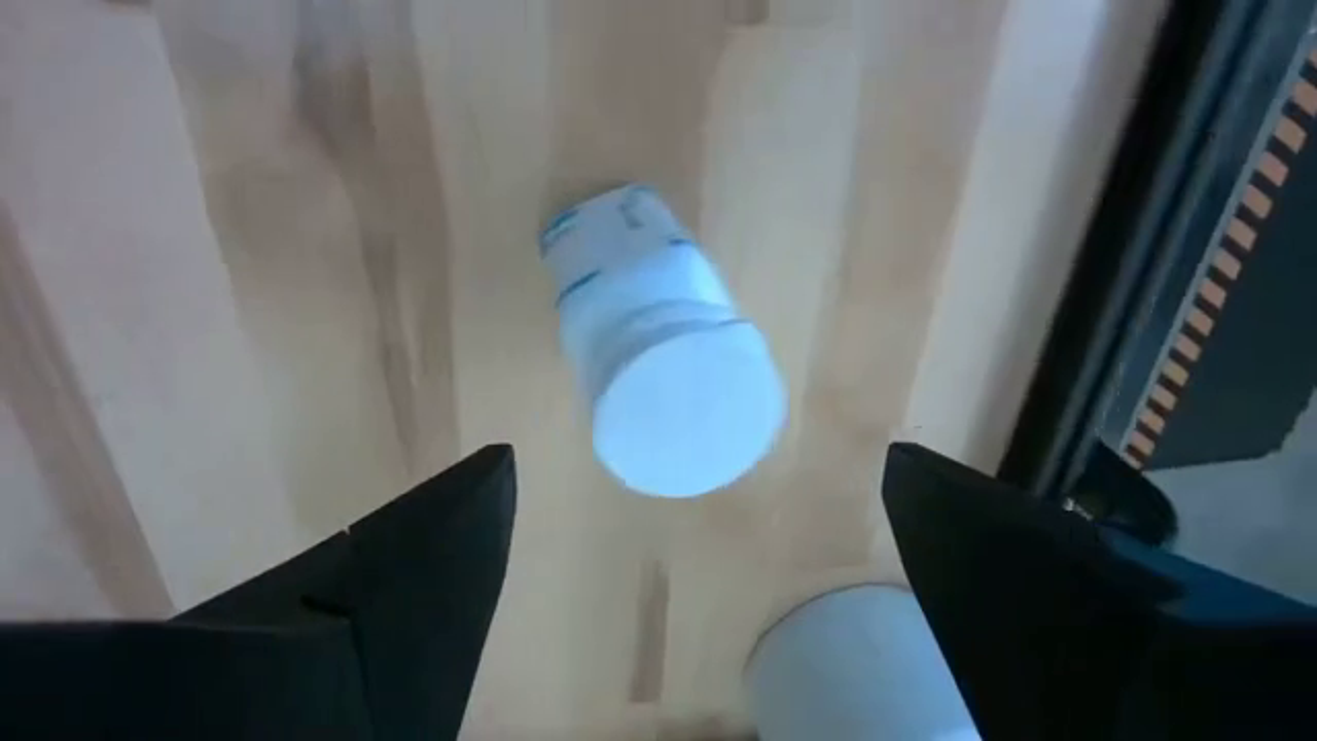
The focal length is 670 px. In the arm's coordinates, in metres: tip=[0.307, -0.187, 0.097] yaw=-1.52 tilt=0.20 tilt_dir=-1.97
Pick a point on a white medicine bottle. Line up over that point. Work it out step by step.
White medicine bottle: pixel (657, 344)
Where the gripper would land: (690, 420)
Offset right in the image ≈ -0.006 m
Offset up in the image ≈ 0.016 m
Image right, in the arm's axes = (cos(yaw), sin(yaw)) = (cos(-1.52), sin(-1.52)) = (0.051, -0.999)
Image up, in the arm's axes = (-sin(yaw), cos(yaw)) = (0.999, 0.051)
Move = offset right * image right + offset up * image up = -0.006 * (0.051, -0.999) + 0.016 * (0.999, 0.051) = (0.016, 0.007) m
Goal = tip + move = (0.307, -0.187) + (0.016, 0.007) = (0.323, -0.180) m
Length of the move = sqrt(0.016^2 + 0.007^2) = 0.017 m
Lined up to begin with (within 0.02 m)? 0.017 < 0.02, so yes
